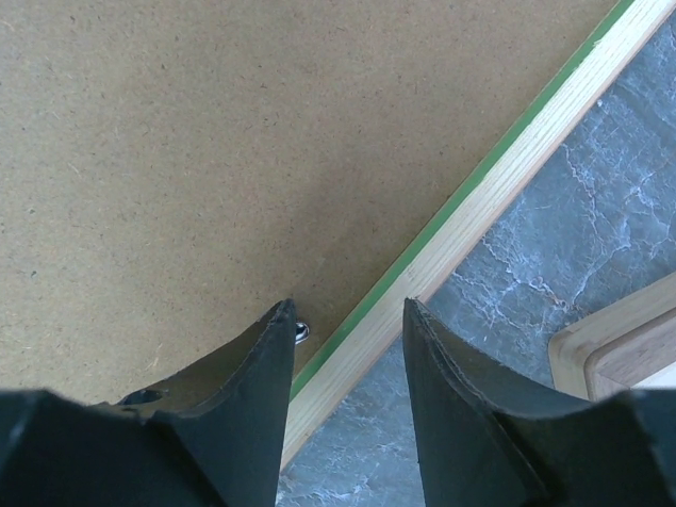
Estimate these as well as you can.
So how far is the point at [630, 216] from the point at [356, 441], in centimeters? 15.8
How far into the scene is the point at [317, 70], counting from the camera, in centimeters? 14.4
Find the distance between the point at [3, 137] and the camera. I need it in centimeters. 12.5
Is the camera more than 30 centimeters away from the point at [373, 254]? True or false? false
